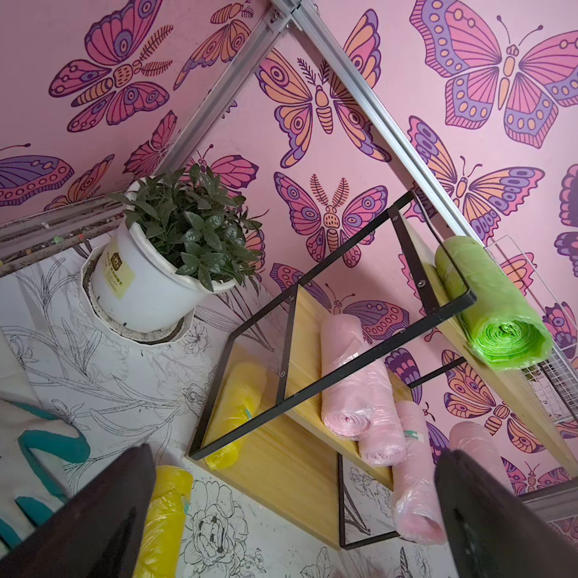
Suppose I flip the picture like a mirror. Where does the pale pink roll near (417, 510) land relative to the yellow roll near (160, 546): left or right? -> left
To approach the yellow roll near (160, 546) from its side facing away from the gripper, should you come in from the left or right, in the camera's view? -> left
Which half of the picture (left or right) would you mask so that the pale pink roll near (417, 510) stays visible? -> left
